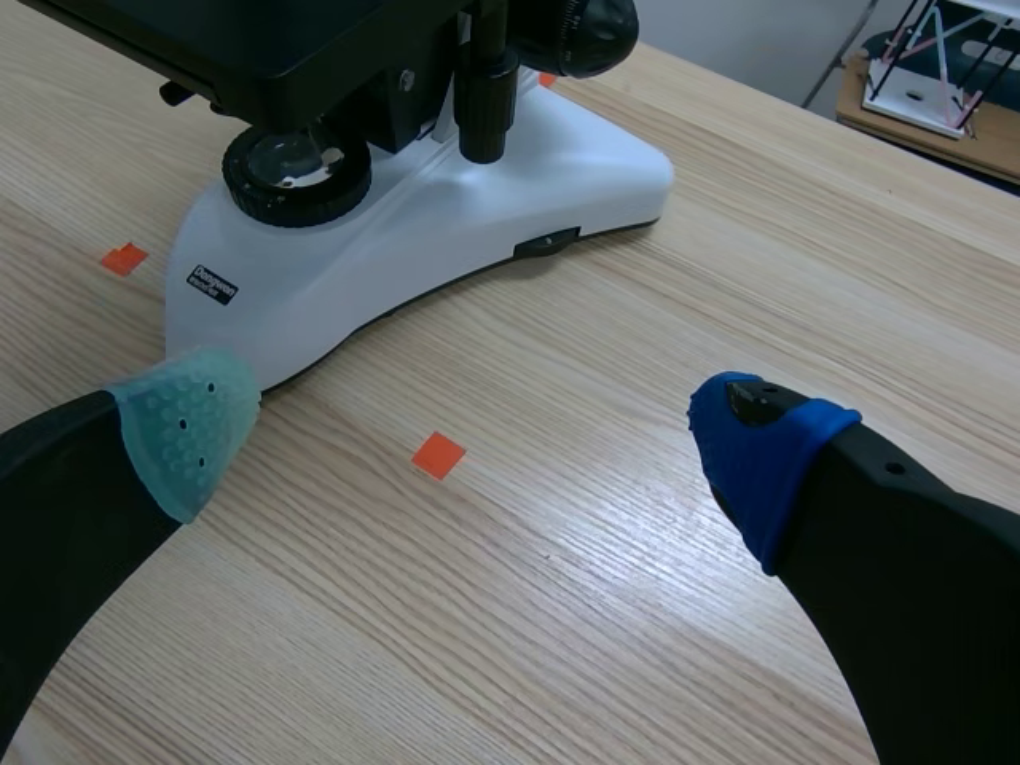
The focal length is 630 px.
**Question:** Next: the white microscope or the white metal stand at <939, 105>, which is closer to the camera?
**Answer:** white microscope

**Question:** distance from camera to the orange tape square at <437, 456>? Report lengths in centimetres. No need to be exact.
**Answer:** 30

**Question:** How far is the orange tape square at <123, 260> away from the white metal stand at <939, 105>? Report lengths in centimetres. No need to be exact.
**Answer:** 115

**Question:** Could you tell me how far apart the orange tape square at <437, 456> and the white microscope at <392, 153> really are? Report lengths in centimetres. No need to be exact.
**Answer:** 14

